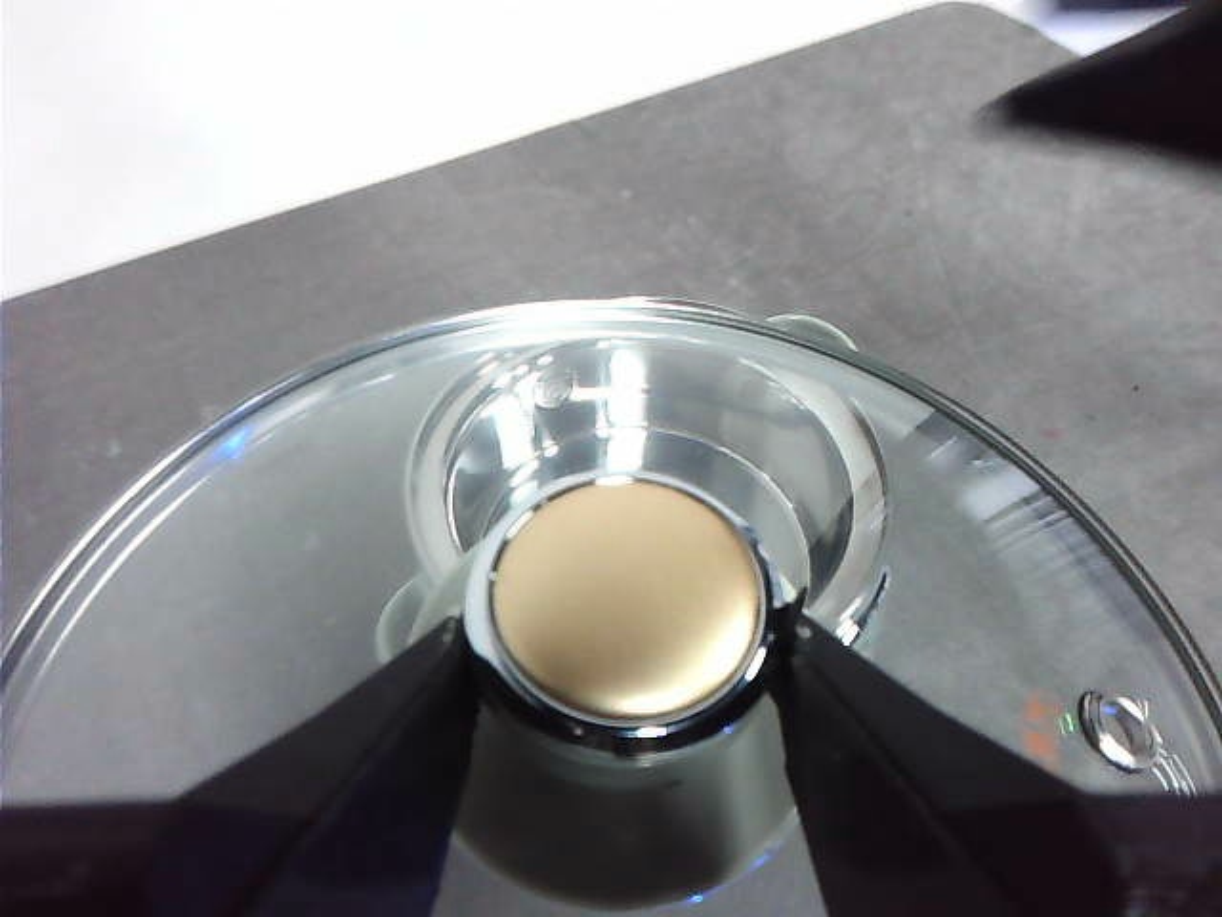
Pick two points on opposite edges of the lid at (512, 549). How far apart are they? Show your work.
True size: about 21.1 cm
Edge pixels: (71, 553), (1119, 544)
Size in pixels = sqrt((1119 - 71)^2 + (553 - 544)^2) = 1048 px
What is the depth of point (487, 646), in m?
0.11
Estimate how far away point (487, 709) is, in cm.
11.6
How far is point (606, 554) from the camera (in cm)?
11.6
